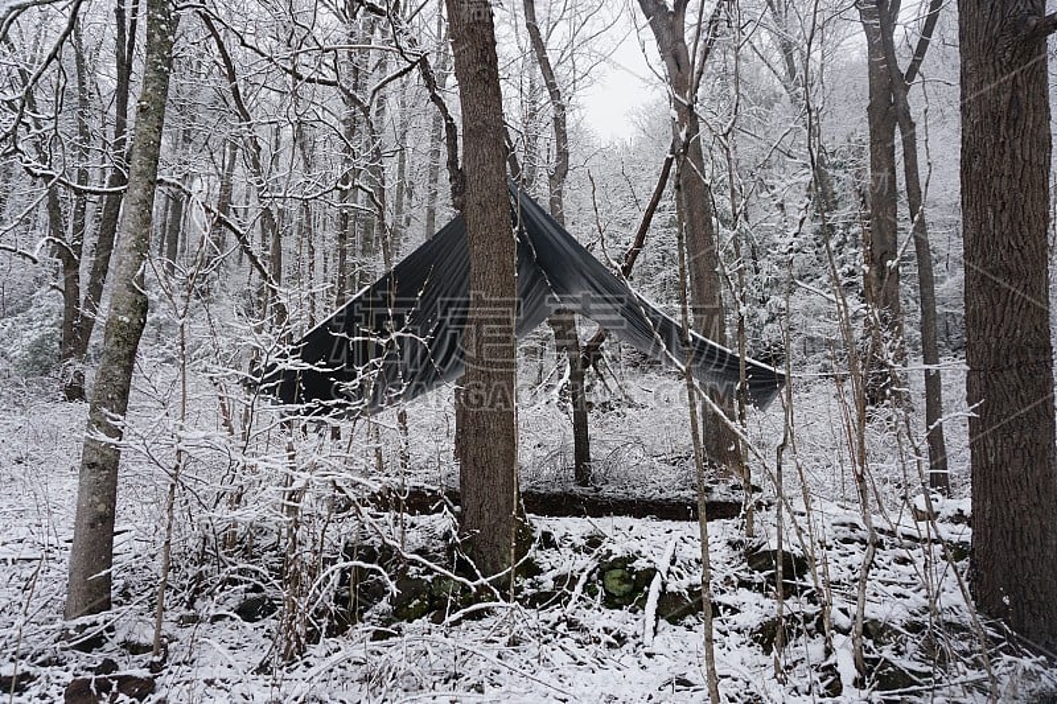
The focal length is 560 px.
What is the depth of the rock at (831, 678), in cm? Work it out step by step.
Endpoints: (828, 664), (833, 697)
Real size: about 12.0 cm
Size in pixels = sqrt((833 - 828)^2 + (697 - 664)^2) = 33 px
Depth = focal length * real size / size in pixels = 560 * 12.0 / 33 = 203.6 cm
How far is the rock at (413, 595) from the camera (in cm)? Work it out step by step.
Endpoints: (410, 576), (410, 621)
Real size: about 20.4 cm
Size in pixels = 621 - 576 = 45 px
Depth = focal length * real size / size in pixels = 560 * 20.4 / 45 = 253.9 cm
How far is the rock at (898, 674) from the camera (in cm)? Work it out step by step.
Endpoints: (873, 678), (930, 673)
Real size: about 20.2 cm
Size in pixels = sqrt((930 - 873)^2 + (678 - 673)^2) = 57 px
Depth = focal length * real size / size in pixels = 560 * 20.2 / 57 = 198.5 cm
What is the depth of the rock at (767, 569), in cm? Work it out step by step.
Endpoints: (746, 555), (795, 588)
Real size: about 27.4 cm
Size in pixels = sqrt((795 - 746)^2 + (588 - 555)^2) = 59 px
Depth = focal length * real size / size in pixels = 560 * 27.4 / 59 = 260.1 cm
